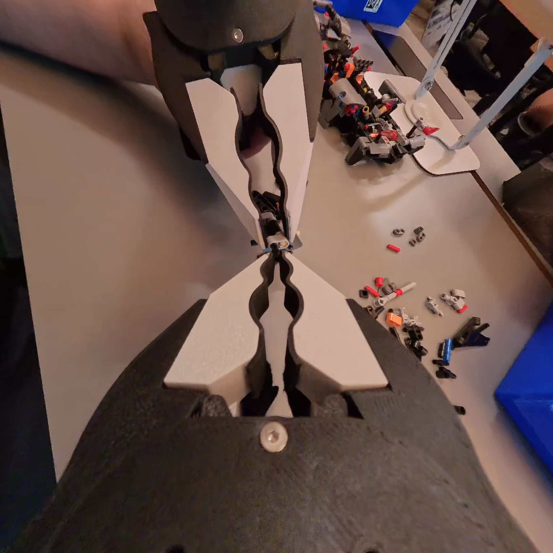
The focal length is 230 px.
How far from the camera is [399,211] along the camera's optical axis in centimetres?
30.0

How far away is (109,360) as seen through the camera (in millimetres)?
149

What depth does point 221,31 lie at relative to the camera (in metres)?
0.120

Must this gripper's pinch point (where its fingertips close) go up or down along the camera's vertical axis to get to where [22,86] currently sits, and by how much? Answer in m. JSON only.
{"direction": "up", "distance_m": 0.147}

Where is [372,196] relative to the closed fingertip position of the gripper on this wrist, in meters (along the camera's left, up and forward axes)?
(-0.121, 0.087, 0.141)

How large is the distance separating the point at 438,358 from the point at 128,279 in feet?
0.950

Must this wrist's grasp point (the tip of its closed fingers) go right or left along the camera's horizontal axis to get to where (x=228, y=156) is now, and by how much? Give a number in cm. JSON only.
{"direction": "left", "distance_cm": 2.9}

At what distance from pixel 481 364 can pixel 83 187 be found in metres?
0.411

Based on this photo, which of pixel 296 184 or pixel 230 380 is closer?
pixel 230 380

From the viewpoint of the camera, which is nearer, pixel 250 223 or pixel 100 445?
pixel 100 445

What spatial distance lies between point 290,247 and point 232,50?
0.121 m

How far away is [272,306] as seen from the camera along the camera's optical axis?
0.199 metres

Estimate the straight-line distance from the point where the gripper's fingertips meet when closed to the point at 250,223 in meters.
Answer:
0.028

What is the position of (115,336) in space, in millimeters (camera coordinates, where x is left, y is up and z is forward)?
(108, -40, 155)

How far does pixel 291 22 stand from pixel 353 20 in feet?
1.789

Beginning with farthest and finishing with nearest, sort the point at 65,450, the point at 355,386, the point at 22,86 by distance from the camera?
the point at 22,86, the point at 65,450, the point at 355,386

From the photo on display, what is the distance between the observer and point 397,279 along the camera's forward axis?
255 mm

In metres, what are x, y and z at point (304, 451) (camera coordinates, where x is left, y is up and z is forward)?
(-0.006, -0.036, 0.047)

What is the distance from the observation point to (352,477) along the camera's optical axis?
4.4 centimetres

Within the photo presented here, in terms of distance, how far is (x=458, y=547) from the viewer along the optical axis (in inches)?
1.44

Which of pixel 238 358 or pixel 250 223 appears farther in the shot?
pixel 250 223

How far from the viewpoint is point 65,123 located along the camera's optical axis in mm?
199

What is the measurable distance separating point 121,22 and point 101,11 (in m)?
0.016

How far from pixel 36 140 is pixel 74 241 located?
96 mm

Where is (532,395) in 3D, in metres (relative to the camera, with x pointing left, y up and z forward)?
(-0.226, -0.105, 0.205)

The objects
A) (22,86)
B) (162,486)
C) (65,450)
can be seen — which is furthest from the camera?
(22,86)

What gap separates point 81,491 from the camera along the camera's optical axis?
0.147 ft
